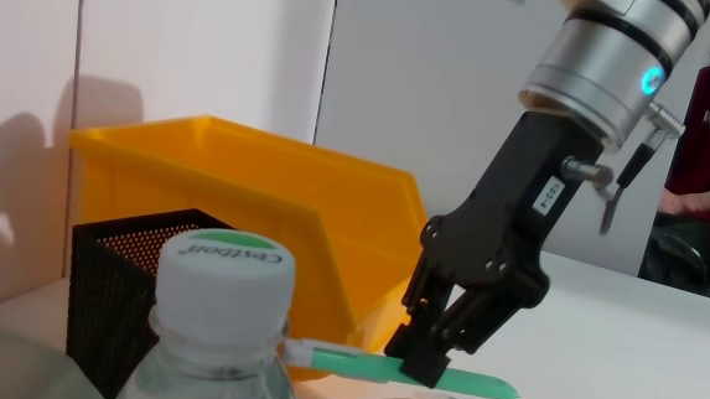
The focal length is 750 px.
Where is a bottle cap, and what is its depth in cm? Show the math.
Position in the image: (224, 279)
Edges: (158, 278), (292, 297)
Apparent size = √((292 − 158)² + (297 − 278)²) = 135 px
Real size ≈ 3.1 cm
Depth = focal length × real size / apparent size = 750 × 3.1 / 135 = 17.2 cm
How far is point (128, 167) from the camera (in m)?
0.46
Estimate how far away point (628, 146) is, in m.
0.80
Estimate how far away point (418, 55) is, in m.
0.84
